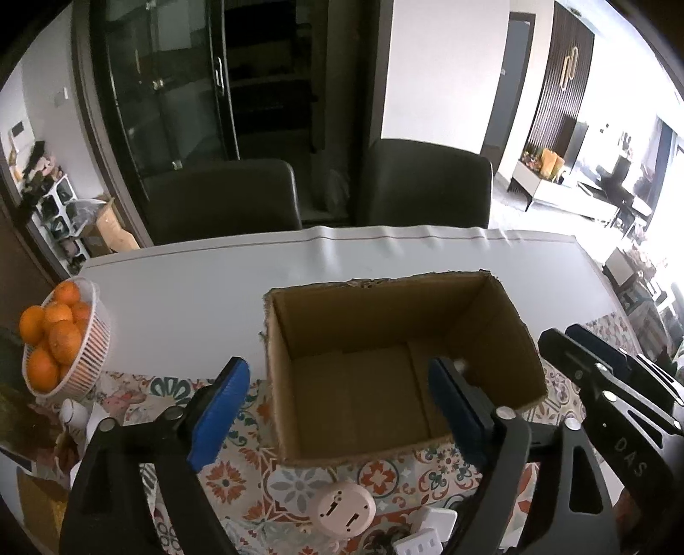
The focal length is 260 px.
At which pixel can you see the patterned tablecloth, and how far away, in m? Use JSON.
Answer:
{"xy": [231, 474], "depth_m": 0.241}

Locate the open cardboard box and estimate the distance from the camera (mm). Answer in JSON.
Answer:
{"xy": [385, 333], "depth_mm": 314}

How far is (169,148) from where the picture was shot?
3.482 feet

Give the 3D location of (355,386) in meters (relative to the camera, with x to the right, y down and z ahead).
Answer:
(0.021, 0.121, 0.316)

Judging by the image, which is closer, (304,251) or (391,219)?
(304,251)

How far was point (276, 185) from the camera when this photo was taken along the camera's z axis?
0.49 metres

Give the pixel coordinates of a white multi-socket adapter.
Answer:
(421, 545)

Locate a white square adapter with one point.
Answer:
(438, 519)

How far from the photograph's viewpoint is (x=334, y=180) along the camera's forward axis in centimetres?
149.7

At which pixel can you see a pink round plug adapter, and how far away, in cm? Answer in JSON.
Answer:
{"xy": [345, 508], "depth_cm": 20.1}

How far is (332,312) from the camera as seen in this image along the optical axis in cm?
25.3

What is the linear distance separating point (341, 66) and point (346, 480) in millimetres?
1523

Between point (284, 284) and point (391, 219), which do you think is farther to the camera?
point (391, 219)

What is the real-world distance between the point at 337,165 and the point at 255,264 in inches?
48.36

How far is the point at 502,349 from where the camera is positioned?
237mm

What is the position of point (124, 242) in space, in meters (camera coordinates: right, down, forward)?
(-1.355, -0.301, 1.230)

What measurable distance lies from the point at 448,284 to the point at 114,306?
22.32 inches

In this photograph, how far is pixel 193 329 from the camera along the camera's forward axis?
0.36m

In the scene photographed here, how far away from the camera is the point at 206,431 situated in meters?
0.07

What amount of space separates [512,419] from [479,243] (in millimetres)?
529

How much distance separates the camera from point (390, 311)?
0.891 feet

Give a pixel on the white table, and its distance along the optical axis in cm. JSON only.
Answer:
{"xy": [193, 290], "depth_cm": 40.7}

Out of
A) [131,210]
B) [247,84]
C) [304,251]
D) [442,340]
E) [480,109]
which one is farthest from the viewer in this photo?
[247,84]
